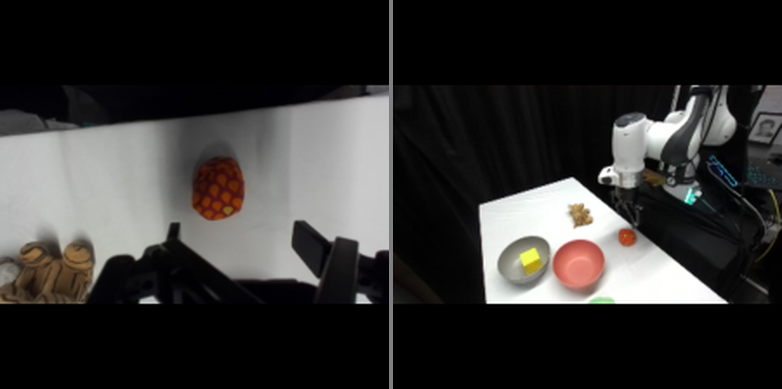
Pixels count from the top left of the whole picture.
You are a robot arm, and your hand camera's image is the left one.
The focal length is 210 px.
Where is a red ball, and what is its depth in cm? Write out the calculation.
Pixel: (218, 188)
Opposite edges: (219, 157), (219, 219)
Apparent size = 219 - 157 = 62 px
Real size ≈ 6.8 cm
Depth = focal length × real size / apparent size = 210 × 6.8 / 62 = 23.0 cm
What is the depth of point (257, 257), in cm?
28.7
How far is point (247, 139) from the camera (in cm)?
25.7
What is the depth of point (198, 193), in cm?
21.9
